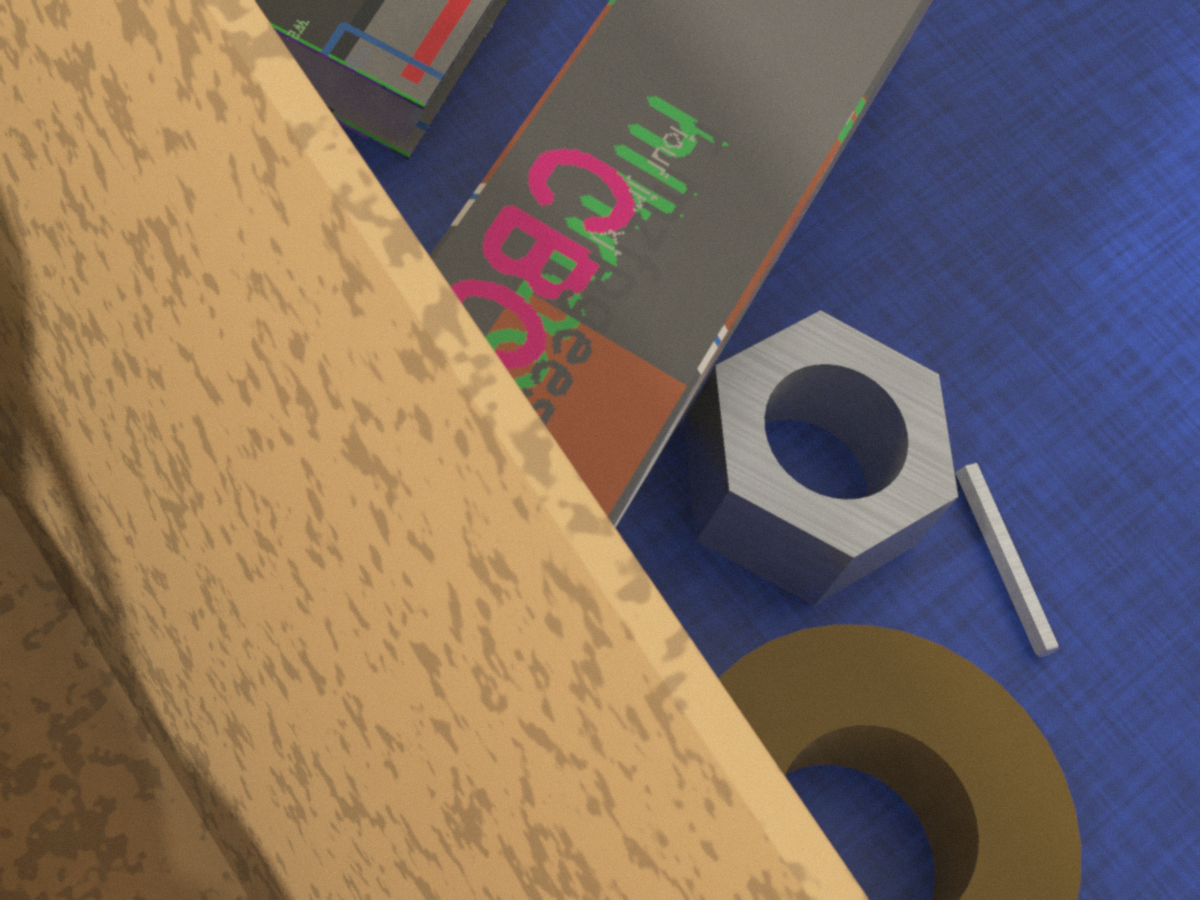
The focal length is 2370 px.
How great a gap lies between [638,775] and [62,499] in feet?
0.504

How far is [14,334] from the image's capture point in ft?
1.036

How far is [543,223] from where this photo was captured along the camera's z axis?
0.313 metres

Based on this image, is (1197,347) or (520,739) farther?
(1197,347)

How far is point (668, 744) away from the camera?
19.5 centimetres

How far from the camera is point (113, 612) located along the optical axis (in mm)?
337

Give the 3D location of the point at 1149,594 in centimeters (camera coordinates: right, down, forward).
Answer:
(9.4, 2.5, 40.6)

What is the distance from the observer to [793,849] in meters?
0.187

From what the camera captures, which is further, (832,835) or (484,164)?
(484,164)

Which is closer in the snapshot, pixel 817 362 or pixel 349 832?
pixel 349 832

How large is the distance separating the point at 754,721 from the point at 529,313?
8.4 centimetres

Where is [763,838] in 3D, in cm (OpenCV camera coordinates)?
(1.3, 3.1, 18.8)

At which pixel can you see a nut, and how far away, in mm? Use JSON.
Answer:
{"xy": [843, 403], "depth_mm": 397}

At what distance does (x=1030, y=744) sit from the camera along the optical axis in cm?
36.7

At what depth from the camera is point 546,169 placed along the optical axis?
0.317m

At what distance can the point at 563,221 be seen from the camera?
1.030 feet

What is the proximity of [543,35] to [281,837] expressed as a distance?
0.570 feet

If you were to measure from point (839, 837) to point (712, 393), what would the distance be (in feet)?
0.241
